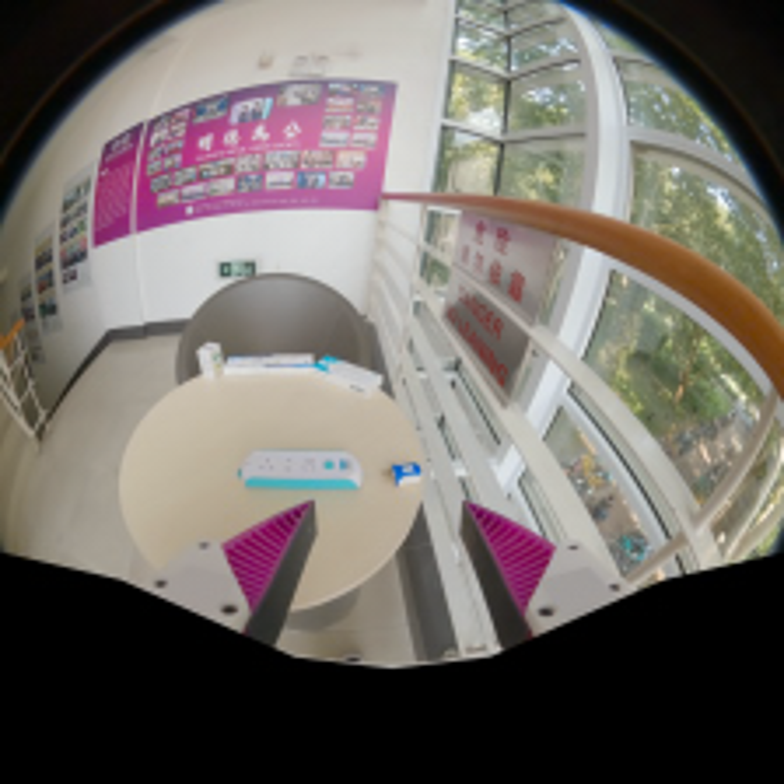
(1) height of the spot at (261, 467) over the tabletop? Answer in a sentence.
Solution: Its height is 1.2 in.
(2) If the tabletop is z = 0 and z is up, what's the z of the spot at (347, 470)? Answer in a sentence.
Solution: It's 1.3 in up.
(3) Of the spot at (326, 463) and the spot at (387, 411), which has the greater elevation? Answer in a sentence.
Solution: The spot at (326, 463) is higher.
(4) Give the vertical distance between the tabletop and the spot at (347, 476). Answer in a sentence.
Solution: Its height is 1.3 in.
